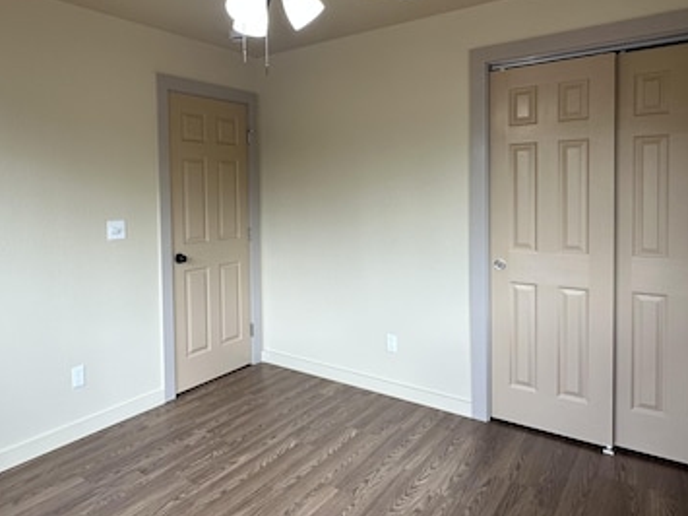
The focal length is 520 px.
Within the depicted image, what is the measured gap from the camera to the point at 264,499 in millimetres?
2377

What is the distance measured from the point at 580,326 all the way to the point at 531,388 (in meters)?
0.45

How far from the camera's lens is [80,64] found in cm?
262

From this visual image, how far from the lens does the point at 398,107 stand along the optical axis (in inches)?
126

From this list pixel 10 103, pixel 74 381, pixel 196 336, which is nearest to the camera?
pixel 10 103

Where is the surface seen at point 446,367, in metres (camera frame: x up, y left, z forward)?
(-0.64, -0.59, 3.28)

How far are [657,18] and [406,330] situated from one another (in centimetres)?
211

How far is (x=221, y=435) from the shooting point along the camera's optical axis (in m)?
2.91

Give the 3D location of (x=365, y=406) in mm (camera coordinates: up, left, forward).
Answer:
(-898, -107, 3349)

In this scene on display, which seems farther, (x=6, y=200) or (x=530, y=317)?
(x=530, y=317)

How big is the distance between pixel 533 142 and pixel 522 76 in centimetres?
36

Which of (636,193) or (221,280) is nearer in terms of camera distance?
(636,193)

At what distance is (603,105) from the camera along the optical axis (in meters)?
2.64

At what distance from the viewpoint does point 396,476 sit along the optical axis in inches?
102

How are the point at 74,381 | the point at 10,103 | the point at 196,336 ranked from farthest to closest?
the point at 196,336, the point at 74,381, the point at 10,103

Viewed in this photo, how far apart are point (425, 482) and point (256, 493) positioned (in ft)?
2.54

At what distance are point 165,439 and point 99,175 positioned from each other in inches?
59.6

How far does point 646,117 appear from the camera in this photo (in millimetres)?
2585

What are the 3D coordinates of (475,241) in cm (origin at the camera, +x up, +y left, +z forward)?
(11, -72, 303)

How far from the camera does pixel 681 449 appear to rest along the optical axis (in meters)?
2.74

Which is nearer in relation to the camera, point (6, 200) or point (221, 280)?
point (6, 200)

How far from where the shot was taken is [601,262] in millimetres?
2762

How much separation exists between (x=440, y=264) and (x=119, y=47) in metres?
2.30
